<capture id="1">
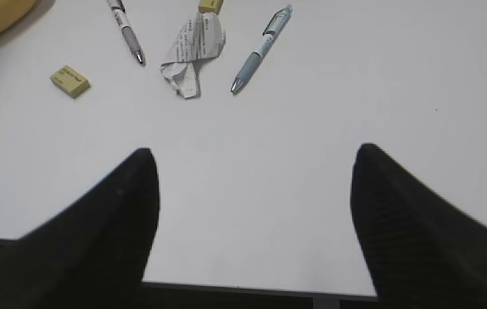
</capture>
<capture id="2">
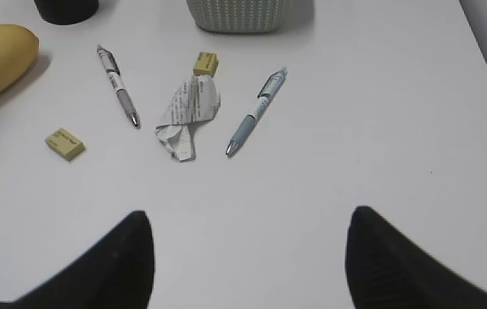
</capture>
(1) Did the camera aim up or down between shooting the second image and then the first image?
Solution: down
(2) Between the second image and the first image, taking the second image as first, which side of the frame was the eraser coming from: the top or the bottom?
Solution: the bottom
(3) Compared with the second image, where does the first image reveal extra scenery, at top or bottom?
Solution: bottom
